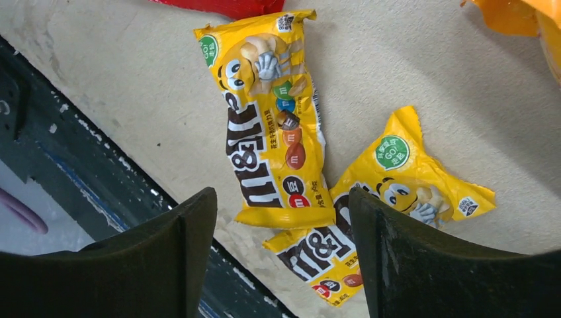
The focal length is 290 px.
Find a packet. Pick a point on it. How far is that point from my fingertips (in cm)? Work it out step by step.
Where the fingertips would meet: at (282, 193), depth ≈ 15.0 cm
Packet: at (252, 48), depth ≈ 13.0 cm
Forward = object depth - fingertip depth = 13.0 - 15.0 = -2.0 cm
Right of the fingertips ≈ -1.4 cm
Down from the fingertips ≈ -6.8 cm
Straight-line distance = √(forward² + right² + down²) = √((-2.0)² + (-1.4)² + (-6.8)²) = 7.2 cm
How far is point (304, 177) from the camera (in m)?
0.157
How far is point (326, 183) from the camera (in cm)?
17.6
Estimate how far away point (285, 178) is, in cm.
15.8
